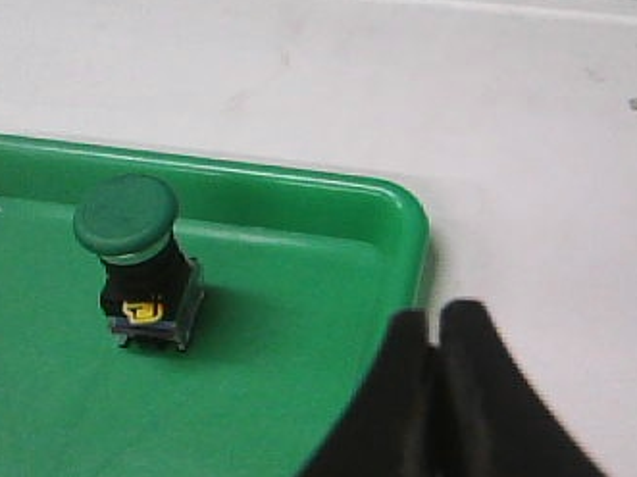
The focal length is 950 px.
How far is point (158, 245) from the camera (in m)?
0.362
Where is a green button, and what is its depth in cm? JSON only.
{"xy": [124, 218], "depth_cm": 36.0}
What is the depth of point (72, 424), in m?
0.384
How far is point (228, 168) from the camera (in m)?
0.447
